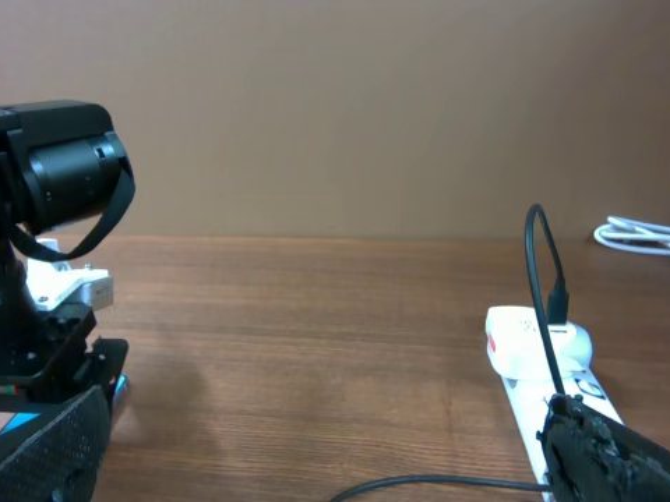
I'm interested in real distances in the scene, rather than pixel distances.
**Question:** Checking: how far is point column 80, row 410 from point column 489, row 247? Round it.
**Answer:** 59 cm.

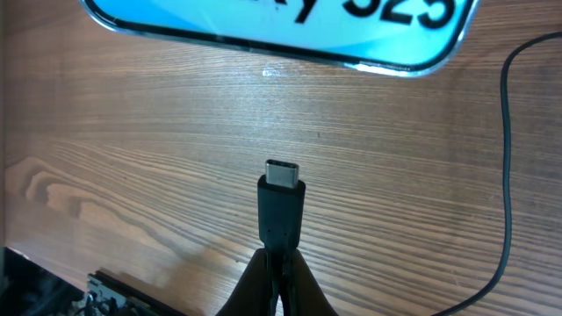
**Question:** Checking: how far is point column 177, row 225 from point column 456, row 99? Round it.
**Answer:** 38 cm.

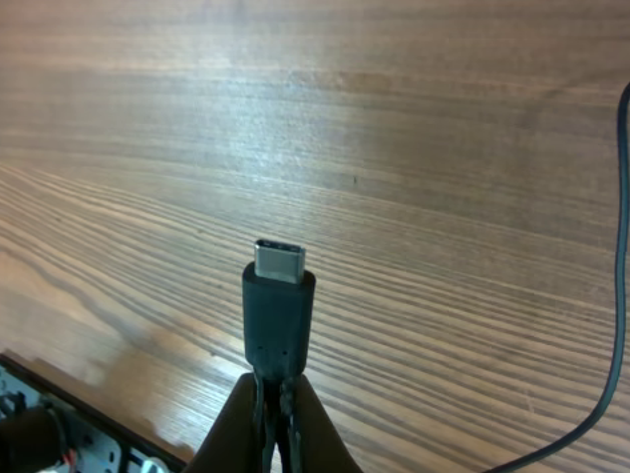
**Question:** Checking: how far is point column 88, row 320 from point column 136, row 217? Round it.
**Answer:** 13 cm.

